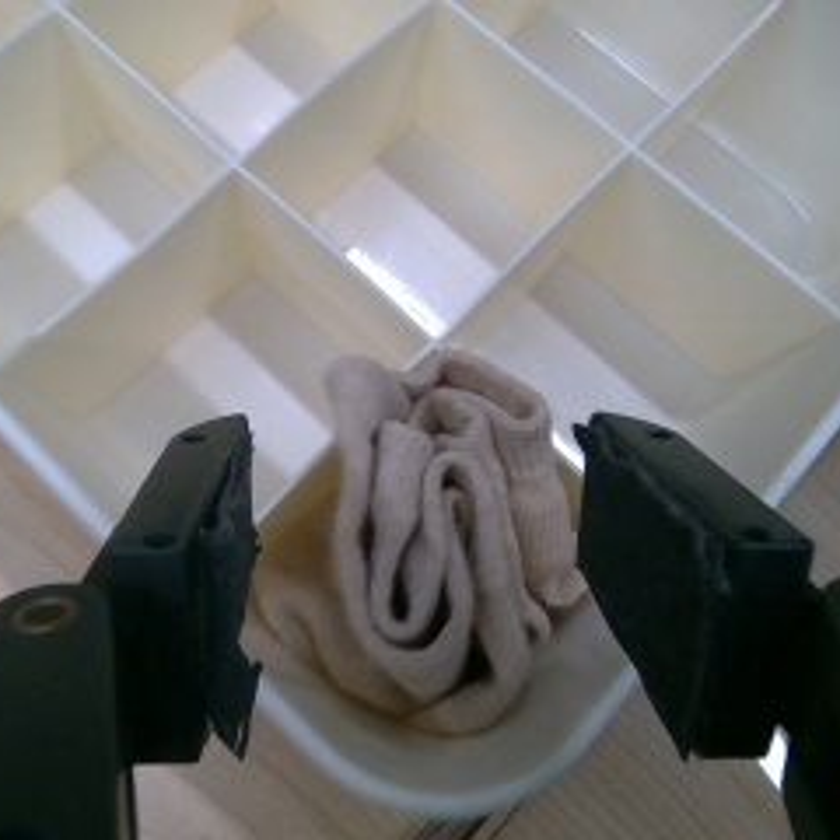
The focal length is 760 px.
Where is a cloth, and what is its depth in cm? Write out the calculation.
Position in the image: (411, 603)
Opposite edges: (378, 710), (494, 368)
Apparent size = √((494 − 378)² + (710 − 368)²) = 361 px
Physical size ≈ 6.2 cm
Distance from the camera = focal length × physical size ÷ apparent size = 760 × 6.2 ÷ 361 = 13.1 cm
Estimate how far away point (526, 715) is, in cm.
11.9
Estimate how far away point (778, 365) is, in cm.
17.3
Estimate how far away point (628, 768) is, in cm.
17.5
